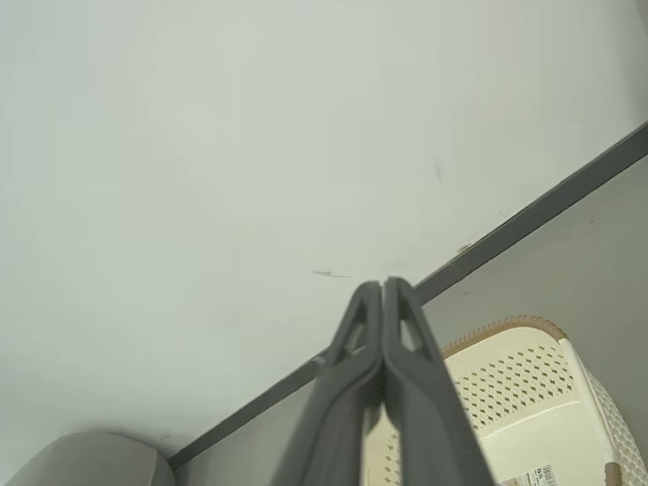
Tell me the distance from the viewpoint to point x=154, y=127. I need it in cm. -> I'd say 62.2 centimeters.
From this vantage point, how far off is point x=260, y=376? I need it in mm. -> 992 millimeters or so.
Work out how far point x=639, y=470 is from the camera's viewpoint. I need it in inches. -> Roughly 13.8 inches.
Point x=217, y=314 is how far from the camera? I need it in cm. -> It's roughly 86.2 centimeters from the lens.
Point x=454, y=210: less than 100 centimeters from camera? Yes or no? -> yes
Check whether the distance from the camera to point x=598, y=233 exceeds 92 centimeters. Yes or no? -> no
